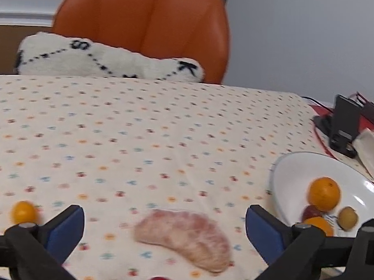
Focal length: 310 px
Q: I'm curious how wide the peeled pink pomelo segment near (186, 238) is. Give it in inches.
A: 1.6
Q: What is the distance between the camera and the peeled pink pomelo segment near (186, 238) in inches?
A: 10.1
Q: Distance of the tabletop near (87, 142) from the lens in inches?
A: 13.8
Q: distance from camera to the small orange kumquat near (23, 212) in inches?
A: 8.9
